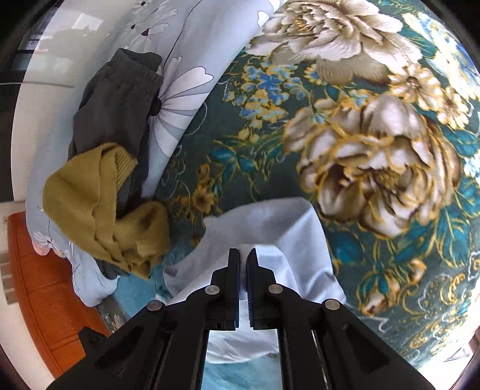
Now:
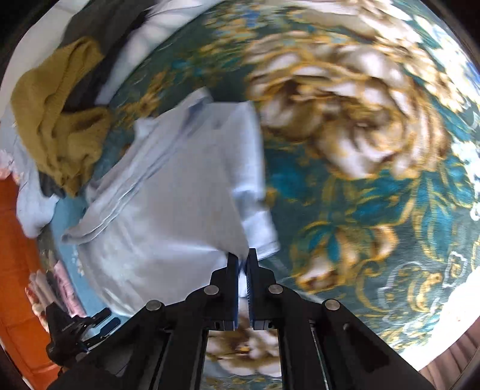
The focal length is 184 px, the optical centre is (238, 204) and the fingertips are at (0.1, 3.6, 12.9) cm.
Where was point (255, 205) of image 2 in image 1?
[329, 281]
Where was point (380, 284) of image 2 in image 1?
[417, 297]
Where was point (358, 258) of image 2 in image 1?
[400, 286]
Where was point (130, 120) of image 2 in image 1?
[190, 212]
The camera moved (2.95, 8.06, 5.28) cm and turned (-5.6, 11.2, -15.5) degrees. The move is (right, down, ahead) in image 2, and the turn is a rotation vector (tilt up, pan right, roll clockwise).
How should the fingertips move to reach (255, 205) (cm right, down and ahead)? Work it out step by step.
Same point in image 1: (329, 281)
Lens distortion: too large to triangulate
Estimated depth ≈ 14.6 cm
Right of the camera = (x - centre x) × depth / focal length = (255 - 238) × 14.6 / 184 = 1.3 cm
Down from the camera = (y - centre y) × depth / focal length = (205 - 204) × 14.6 / 184 = 0.1 cm
From the fingertips = (right, down, depth) - fingertips = (1.3, 0.1, 14.6) - (0.1, 3.6, 12.9) = (1.2, -3.5, 1.7) cm
Between the fingers? no
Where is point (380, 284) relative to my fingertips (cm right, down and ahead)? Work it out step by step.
Same point in image 1: (417, 297)
Lens distortion: too large to triangulate
Estimated depth ≈ 11.8 cm
Right of the camera ≈ 12.8 cm
Down from the camera ≈ 7.2 cm
From the fingertips = (right, down, depth) - fingertips = (12.8, 7.2, 11.8) - (0.1, 3.6, 12.9) = (12.7, 3.6, -1.1) cm
Between the fingers? no
